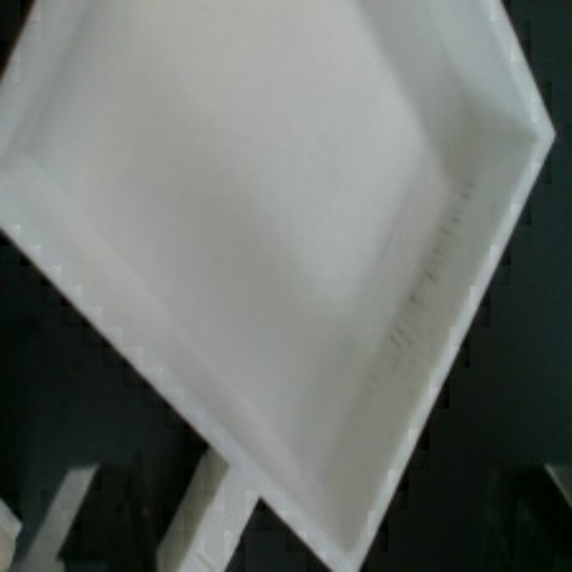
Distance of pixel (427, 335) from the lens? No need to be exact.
13 cm
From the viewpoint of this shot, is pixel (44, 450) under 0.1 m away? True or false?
false
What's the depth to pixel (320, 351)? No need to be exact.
13 cm
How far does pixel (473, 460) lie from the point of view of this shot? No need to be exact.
30 cm
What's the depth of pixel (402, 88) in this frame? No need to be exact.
13 cm
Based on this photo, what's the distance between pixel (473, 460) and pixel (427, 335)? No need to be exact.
21 cm
